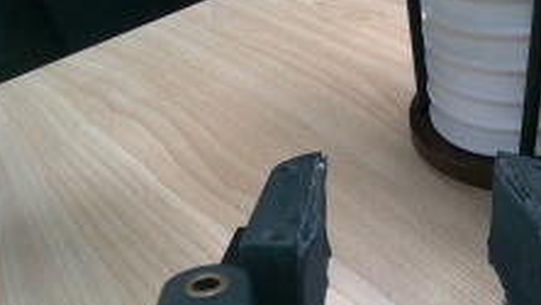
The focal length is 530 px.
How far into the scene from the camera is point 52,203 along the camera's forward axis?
30.1 centimetres

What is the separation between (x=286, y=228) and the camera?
7.7cm

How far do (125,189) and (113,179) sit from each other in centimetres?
1.4

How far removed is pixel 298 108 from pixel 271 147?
3.8 centimetres

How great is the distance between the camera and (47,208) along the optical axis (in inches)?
11.73

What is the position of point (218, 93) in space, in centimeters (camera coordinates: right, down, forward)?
(-3.2, -3.8, 35.4)

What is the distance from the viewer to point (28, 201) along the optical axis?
1.011 ft

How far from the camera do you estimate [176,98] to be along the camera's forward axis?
1.185 ft

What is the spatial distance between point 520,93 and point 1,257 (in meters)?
0.248

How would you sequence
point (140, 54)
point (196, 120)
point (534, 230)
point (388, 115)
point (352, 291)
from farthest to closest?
1. point (140, 54)
2. point (196, 120)
3. point (388, 115)
4. point (352, 291)
5. point (534, 230)

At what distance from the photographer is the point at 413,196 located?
0.770ft

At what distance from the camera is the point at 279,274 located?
0.073 meters

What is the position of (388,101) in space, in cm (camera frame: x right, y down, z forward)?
(6.9, -3.0, 30.1)

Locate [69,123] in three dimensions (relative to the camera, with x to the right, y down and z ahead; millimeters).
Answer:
(-126, -19, 368)

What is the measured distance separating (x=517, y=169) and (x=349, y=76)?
248mm

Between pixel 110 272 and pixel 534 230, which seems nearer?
pixel 534 230

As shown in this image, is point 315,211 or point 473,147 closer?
point 315,211

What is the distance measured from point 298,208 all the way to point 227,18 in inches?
15.48

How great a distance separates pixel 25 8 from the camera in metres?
1.135

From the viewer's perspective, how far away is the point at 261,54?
0.386m

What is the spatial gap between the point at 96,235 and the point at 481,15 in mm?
201

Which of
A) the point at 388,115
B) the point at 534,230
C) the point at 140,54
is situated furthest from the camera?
the point at 140,54

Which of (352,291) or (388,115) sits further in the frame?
(388,115)
